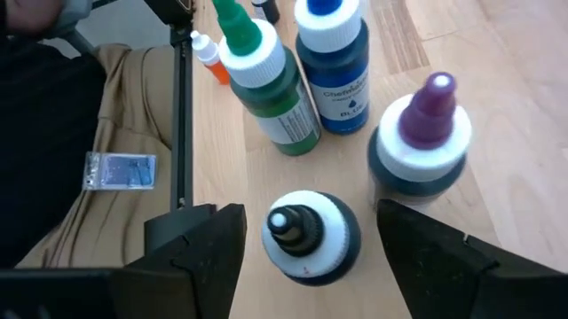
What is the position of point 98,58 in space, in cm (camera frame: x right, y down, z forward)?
(-39.5, -21.8, 60.4)

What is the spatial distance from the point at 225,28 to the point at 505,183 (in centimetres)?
17.1

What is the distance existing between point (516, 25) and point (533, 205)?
0.404ft

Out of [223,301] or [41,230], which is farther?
[41,230]

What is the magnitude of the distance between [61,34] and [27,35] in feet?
0.196

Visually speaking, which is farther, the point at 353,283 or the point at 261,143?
the point at 261,143

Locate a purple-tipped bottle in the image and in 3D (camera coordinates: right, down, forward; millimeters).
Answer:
(422, 145), at (42, -5, 88)

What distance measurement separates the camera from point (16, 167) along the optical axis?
420 mm

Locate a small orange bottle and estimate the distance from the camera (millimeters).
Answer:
[209, 54], 213 millimeters

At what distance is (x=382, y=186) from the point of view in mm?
111

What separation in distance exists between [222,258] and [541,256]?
168 mm

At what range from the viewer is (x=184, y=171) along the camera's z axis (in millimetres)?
226

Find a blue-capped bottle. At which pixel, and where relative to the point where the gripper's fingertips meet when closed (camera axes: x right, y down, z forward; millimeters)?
(335, 62), offset (13, -64, 22)

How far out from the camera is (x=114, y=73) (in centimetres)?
57.5

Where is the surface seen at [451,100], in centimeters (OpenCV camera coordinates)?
(4.3, -1.6, 7.4)

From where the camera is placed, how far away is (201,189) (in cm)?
21.5

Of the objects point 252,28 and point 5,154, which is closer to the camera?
point 252,28

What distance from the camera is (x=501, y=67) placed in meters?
0.186

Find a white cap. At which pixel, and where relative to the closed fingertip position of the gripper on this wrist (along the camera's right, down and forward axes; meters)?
(334, 241), offset (0.005, 0.007, -0.018)

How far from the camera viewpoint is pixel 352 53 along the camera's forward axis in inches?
5.15

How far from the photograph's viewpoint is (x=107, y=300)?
0.036 metres

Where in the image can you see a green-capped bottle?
[267, 80]
